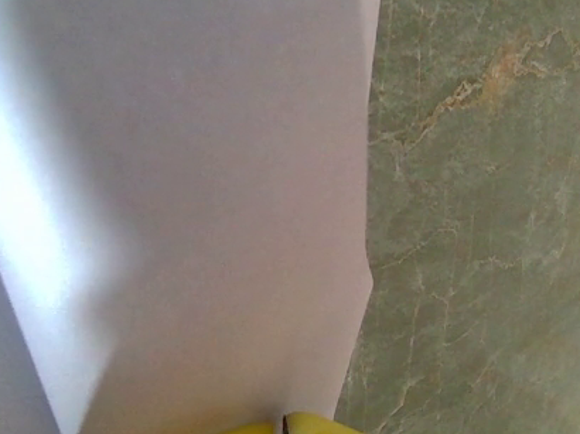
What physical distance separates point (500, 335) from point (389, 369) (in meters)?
0.059

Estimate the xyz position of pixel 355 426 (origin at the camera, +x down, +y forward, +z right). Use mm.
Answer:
(44, 115, 14)

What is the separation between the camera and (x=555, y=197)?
16.7cm

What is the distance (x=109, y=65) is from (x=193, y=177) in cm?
1.7

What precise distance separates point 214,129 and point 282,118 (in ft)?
0.039

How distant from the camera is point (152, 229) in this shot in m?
0.066

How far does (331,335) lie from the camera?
0.099 meters

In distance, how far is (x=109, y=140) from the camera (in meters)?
0.060

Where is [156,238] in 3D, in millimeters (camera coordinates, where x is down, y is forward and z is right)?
(3, 67, -16)

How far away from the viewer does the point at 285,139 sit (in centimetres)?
7.9

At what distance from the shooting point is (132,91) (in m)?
0.061

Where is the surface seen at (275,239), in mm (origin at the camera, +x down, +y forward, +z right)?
(3, 82, -2)

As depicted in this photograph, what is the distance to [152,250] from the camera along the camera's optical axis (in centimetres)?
6.7

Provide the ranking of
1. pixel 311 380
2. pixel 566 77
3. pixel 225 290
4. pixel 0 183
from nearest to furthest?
pixel 0 183 < pixel 225 290 < pixel 311 380 < pixel 566 77

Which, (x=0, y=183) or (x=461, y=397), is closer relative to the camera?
(x=0, y=183)

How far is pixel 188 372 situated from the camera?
7.6cm

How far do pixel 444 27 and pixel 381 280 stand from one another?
1.89 inches

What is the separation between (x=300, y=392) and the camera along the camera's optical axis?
9.6 centimetres

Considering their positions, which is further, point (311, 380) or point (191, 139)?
point (311, 380)

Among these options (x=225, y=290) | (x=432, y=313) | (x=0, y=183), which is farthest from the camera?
(x=432, y=313)

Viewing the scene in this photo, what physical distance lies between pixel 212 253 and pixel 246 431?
2.9 centimetres

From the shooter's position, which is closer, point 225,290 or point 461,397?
point 225,290
